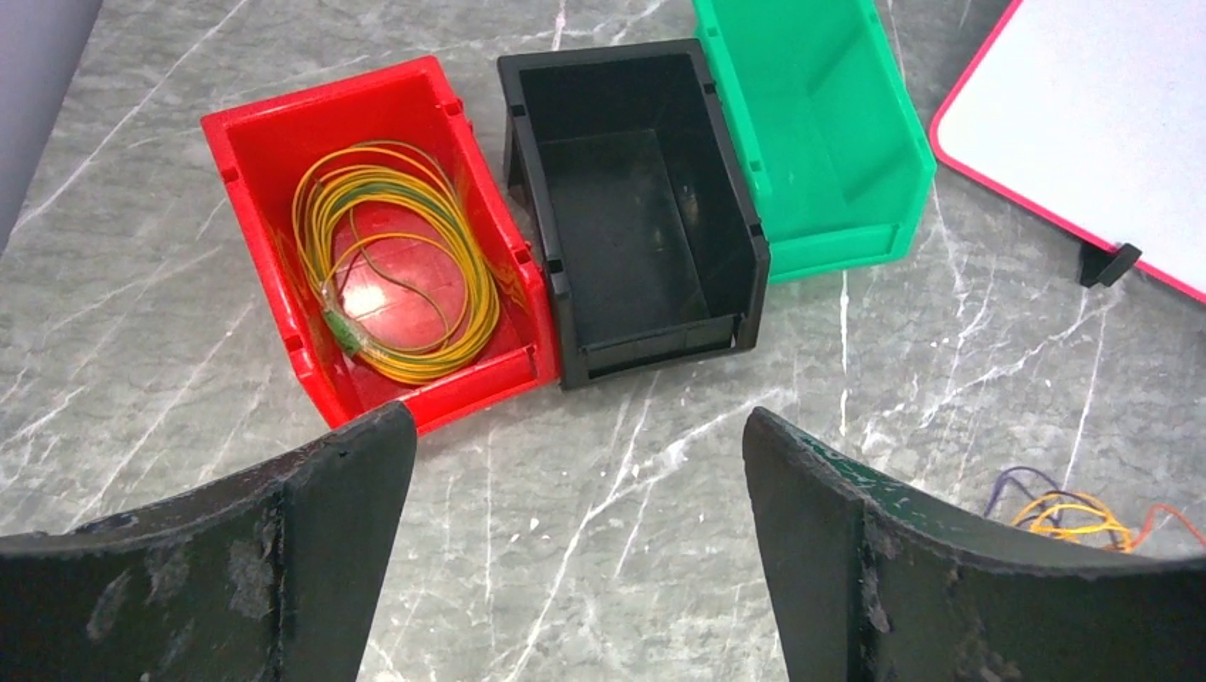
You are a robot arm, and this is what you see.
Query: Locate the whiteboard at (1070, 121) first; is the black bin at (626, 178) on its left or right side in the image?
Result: left
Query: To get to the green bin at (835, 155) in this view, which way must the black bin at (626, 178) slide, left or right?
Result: right
